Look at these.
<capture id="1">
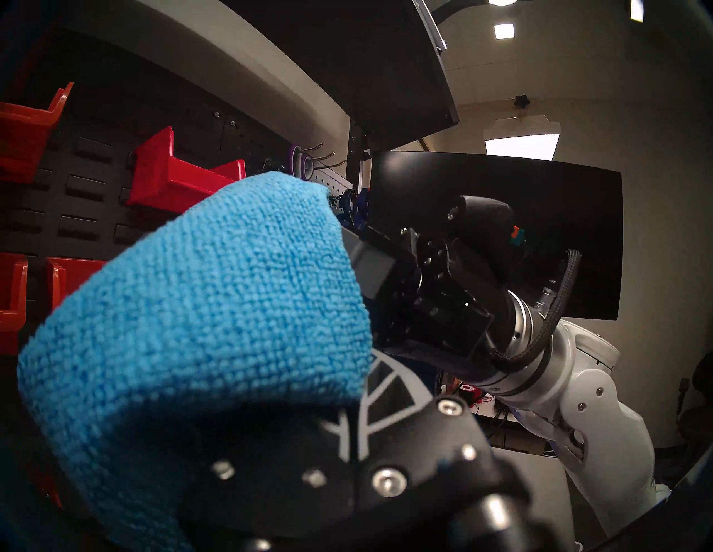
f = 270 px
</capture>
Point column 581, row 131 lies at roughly 185.1 cm from the camera.
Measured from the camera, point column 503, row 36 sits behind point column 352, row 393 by 139.5 cm.
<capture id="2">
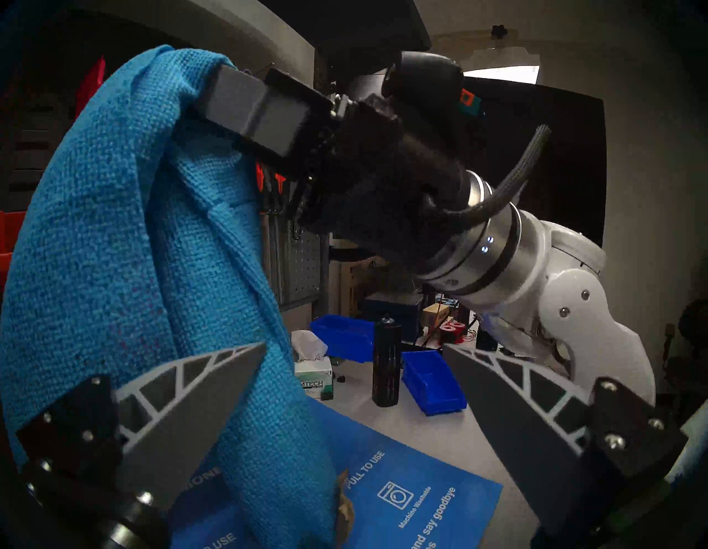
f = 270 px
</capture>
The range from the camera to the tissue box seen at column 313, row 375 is 63.2 cm.
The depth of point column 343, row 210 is 13.0 cm.
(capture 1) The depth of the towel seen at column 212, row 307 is 5.6 cm.
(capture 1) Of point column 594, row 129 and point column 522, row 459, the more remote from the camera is point column 594, row 129.
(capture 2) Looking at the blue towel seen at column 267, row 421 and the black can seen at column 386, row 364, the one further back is the black can.
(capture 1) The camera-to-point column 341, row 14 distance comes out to 41.5 cm.
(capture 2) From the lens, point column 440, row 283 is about 16.9 cm away.
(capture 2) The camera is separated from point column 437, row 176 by 13.0 cm.
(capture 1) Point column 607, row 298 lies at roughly 53.5 cm from the camera.
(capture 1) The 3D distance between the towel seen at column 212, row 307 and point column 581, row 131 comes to 286.8 cm.
